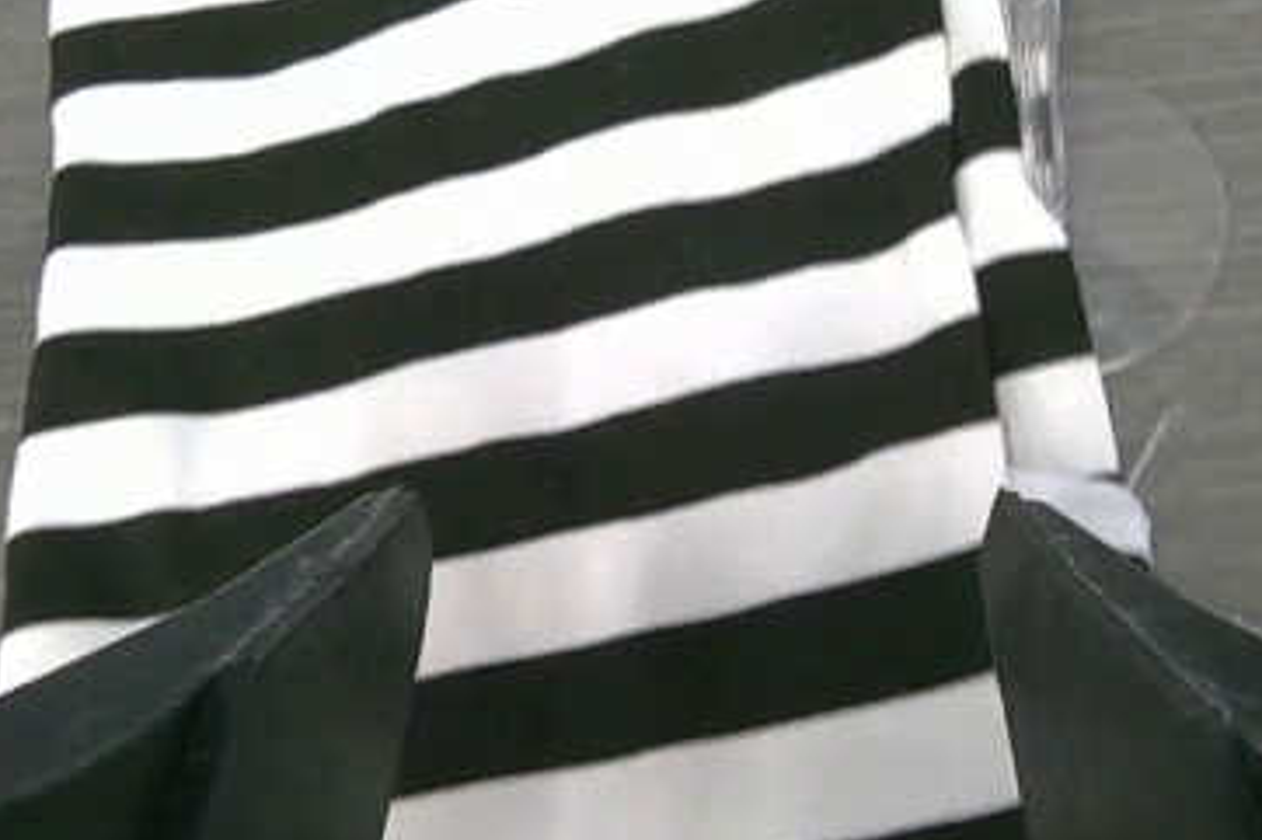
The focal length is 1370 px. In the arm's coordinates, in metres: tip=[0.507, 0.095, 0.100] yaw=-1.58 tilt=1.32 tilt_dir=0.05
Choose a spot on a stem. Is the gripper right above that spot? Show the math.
Stem: at (1044, 158)
Spot straight below the gripper: (815, 667)
Offset right in the image ~ 0.042 m
Offset up in the image ~ 0.074 m
Image right, in the arm's axes = (cos(yaw), sin(yaw)) = (cos(-1.58), sin(-1.58)) = (-0.009, -1.000)
Image up, in the arm's axes = (-sin(yaw), cos(yaw)) = (1.000, -0.009)
Move = offset right * image right + offset up * image up = 0.042 * (-0.009, -1.000) + 0.074 * (1.000, -0.009) = (0.074, -0.043) m
New position = tip + move = (0.507, 0.095) + (0.074, -0.043) = (0.581, 0.052) m
Length of the move = sqrt(0.074**2 + (-0.043)**2) = 0.086 m
Lined up (within 0.02 m)? 0.086 >= 0.02, so no
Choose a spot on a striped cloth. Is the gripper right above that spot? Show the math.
Striped cloth: at (556, 182)
Spot straight below the gripper: (815, 667)
Offset right in the image ~ -0.046 m
Offset up in the image ~ 0.093 m
Image right, in the arm's axes = (cos(yaw), sin(yaw)) = (cos(-1.58), sin(-1.58)) = (-0.009, -1.000)
Image up, in the arm's axes = (-sin(yaw), cos(yaw)) = (1.000, -0.009)
Move = offset right * image right + offset up * image up = -0.046 * (-0.009, -1.000) + 0.093 * (1.000, -0.009) = (0.093, 0.045) m
New position = tip + move = (0.507, 0.095) + (0.093, 0.045) = (0.600, 0.140) m
Length of the move = sqrt(0.093**2 + 0.045**2) = 0.103 m
Lined up (within 0.02 m)? 0.103 >= 0.02, so no
